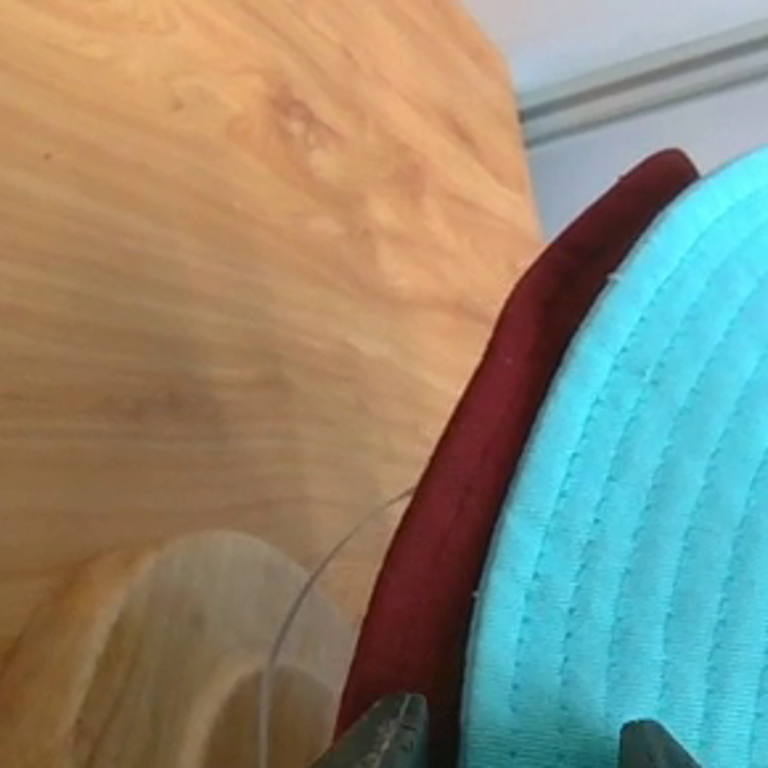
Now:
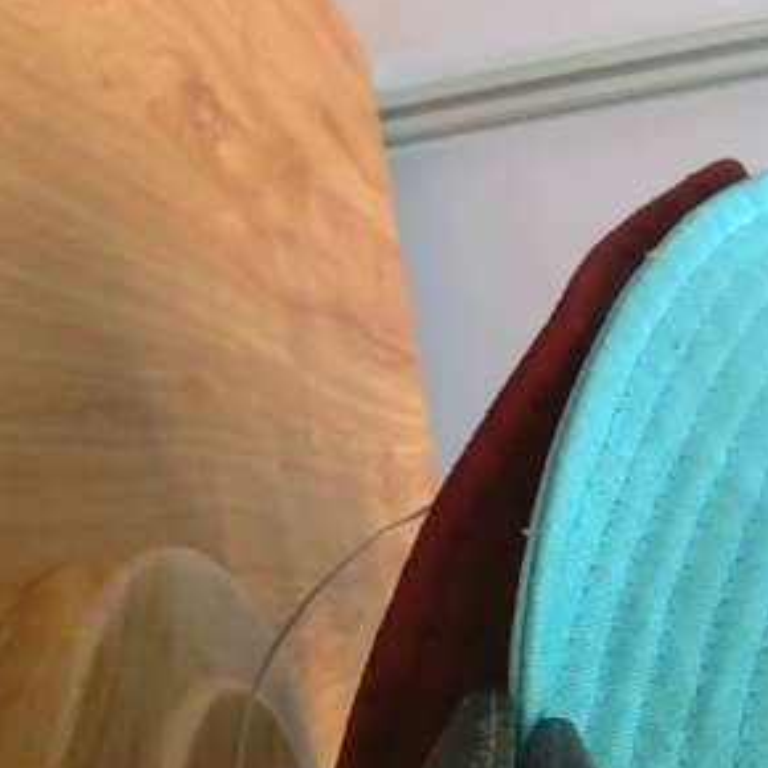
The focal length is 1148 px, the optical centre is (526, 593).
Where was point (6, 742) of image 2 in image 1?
[32, 707]
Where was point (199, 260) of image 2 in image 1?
[285, 265]
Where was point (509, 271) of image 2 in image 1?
hidden
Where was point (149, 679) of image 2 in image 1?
[177, 651]
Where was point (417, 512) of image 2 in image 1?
hidden
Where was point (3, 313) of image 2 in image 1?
[53, 321]
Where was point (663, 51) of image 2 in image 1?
out of view
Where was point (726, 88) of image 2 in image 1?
out of view
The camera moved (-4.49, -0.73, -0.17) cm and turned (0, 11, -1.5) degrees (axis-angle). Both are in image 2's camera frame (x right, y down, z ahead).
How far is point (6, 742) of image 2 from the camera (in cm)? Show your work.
In image 1: (32, 707)
Lens distortion: small
Corrected for the turn = (32, 707) rotated by (0, -11, 1.5) degrees = (-260, 702)
Parallax in x = -260 − 6 = -266 px
Pixels from centre = -260 − 526 = -786 px
Depth = (focal length × move right − pixels from centre × move ahead) / parallax = (1148 × (-4.49) − (-786) × (-0.17)) / (-266) = (-5154.52 − 133.62) / (-266) = -5288.14 / (-266) = 19.9 cm
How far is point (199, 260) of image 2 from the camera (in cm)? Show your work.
In image 1: (285, 265)
Lens distortion: small
Corrected for the turn = (285, 265) rotated by (0, -11, 1.5) degrees = (52, 235)
Parallax in x = 52 − 199 = -147 px
Pixels from centre = 52 − 526 = -474 px
Depth = (focal length × move right − pixels from centre × move ahead) / parallax = (1148 × (-4.49) − (-474) × (-0.17)) / (-147) = (-5154.52 − 80.58) / (-147) = -5235.1 / (-147) = 35.6 cm
